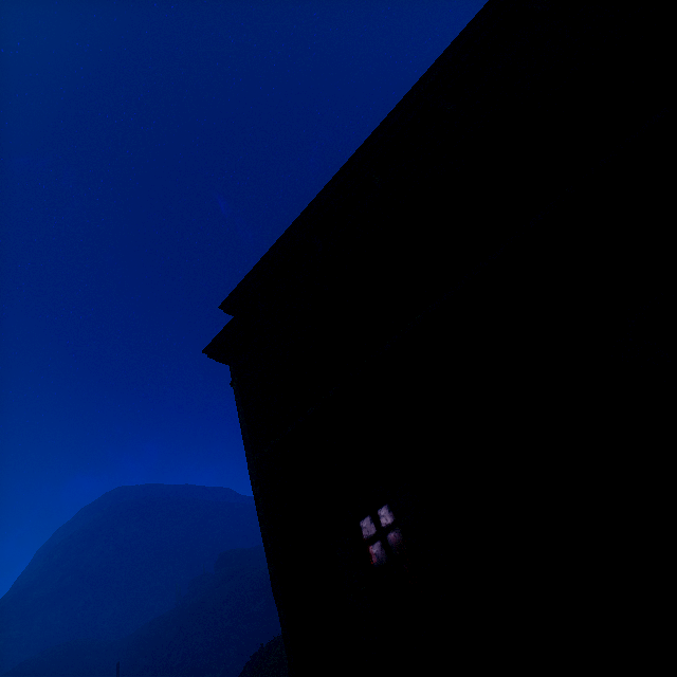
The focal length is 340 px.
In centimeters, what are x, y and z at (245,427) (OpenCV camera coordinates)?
(-181, 175, 662)

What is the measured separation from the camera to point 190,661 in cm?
4562

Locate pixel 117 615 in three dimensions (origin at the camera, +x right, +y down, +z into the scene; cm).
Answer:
(-4581, 5746, 7031)

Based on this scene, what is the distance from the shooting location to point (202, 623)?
50.1 m

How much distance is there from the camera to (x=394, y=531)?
313 inches

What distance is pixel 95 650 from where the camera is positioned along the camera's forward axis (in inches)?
2248

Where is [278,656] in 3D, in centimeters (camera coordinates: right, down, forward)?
(-342, 1821, 1939)

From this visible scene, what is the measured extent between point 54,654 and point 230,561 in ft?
96.7

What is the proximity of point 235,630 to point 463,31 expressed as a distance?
64304 mm

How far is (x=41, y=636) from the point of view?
66.8 meters

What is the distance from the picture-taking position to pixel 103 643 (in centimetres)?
5881

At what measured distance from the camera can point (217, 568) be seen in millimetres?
63031

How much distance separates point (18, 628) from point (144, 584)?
881 inches

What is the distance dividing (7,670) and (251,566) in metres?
47.4

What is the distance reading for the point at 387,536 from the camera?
7625mm

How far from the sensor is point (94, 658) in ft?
182
